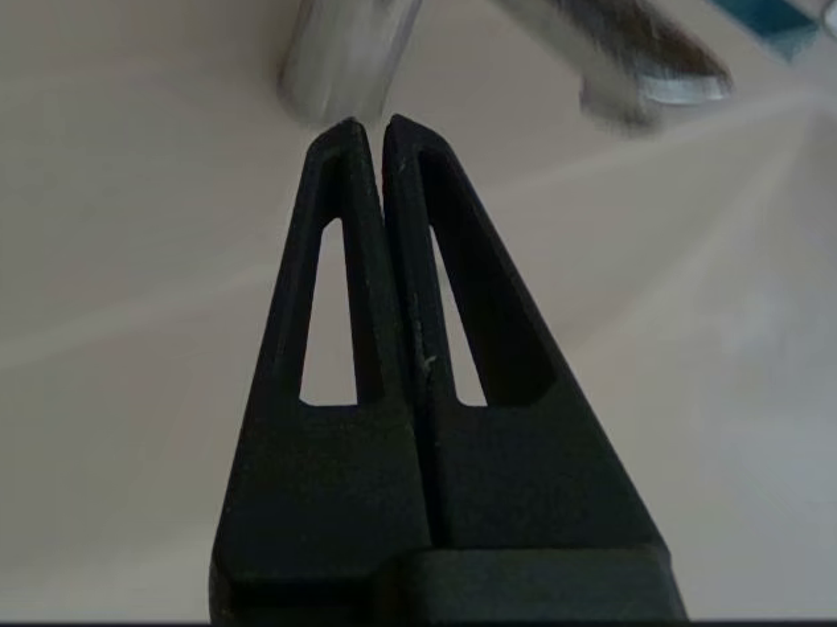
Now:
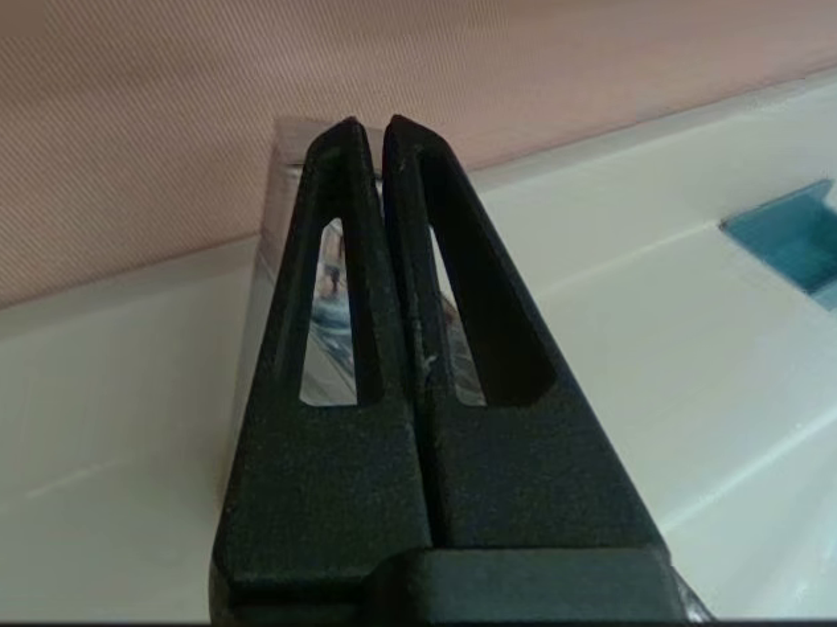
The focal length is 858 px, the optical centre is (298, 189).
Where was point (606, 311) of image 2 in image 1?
hidden
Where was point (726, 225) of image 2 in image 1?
out of view
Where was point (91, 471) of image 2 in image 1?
[159, 73]
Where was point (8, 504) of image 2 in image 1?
[91, 86]
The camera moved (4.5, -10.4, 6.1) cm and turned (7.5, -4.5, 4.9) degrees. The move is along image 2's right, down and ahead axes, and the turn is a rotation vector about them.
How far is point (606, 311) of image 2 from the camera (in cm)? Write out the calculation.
Match in image 1: hidden, so can't triangulate
Estimated depth ≈ 41.0 cm
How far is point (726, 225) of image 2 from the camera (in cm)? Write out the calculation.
Match in image 1: out of view, so can't triangulate
Estimated depth ≈ 46.2 cm
